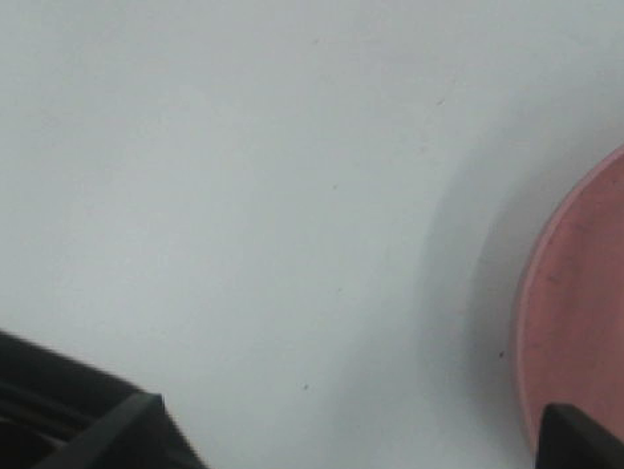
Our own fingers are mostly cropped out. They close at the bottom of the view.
To center the gripper on the round pink plate at <599, 324>, go left or right?
=> Right.
Along the approach direction, how far is the round pink plate at <599, 324> past the fingertips?
=> 13.8 cm.
